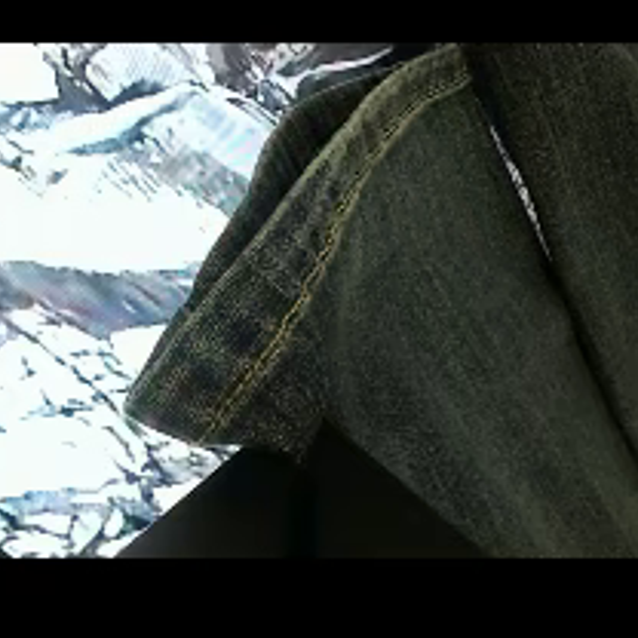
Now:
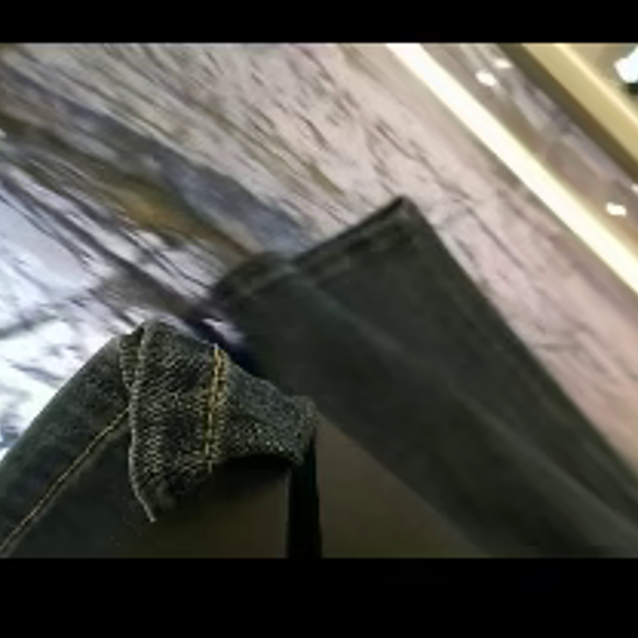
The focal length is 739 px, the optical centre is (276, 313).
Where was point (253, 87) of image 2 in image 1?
out of view
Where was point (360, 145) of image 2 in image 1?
out of view
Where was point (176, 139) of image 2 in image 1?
out of view
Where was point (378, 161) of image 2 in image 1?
out of view
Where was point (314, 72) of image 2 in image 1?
out of view
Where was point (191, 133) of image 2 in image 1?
out of view
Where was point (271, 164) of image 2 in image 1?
out of view
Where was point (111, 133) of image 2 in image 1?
out of view
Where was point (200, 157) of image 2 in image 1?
out of view
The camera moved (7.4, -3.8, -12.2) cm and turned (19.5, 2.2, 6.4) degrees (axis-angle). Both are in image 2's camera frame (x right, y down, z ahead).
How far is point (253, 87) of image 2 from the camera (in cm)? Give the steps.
Same point in image 1: out of view, so can't triangulate
Estimated depth ≈ 57.7 cm
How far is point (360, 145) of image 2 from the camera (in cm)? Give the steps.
Same point in image 1: out of view, so can't triangulate
Estimated depth ≈ 60.7 cm
